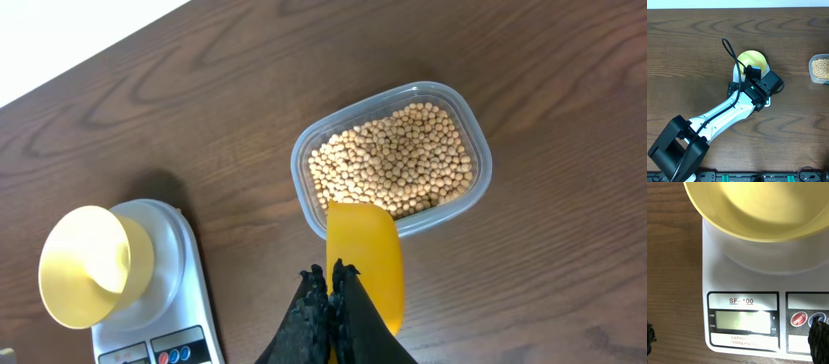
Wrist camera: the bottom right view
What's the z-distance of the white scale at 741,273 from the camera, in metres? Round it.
About 0.15 m.
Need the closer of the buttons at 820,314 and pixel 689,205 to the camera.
The buttons at 820,314 is closer to the camera.
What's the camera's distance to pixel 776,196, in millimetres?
That's 132 mm.
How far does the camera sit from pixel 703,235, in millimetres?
Roughly 164 mm from the viewpoint.
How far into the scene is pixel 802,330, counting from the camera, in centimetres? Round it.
It's 14 cm away.
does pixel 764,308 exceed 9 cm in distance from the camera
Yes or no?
Yes.
